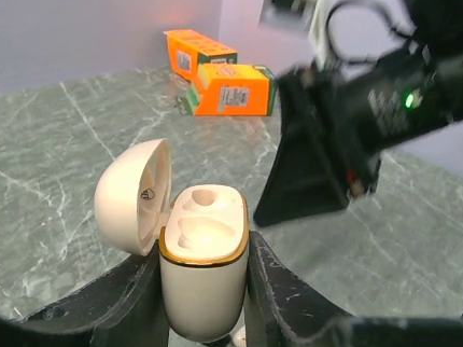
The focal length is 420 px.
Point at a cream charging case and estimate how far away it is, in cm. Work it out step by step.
Location: (201, 230)
Edges: (125, 151), (240, 307)
Size in pixels = √((240 − 125)² + (307 − 151)²) = 194 px
Real size ≈ 5.1 cm
Depth = focal length × real size ÷ size in pixels = 420 × 5.1 ÷ 194 = 11.0 cm
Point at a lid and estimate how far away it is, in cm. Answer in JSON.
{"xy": [135, 186], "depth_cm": 9.9}
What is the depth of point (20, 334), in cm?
4.2
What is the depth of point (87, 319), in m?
0.073
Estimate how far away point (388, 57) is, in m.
0.271
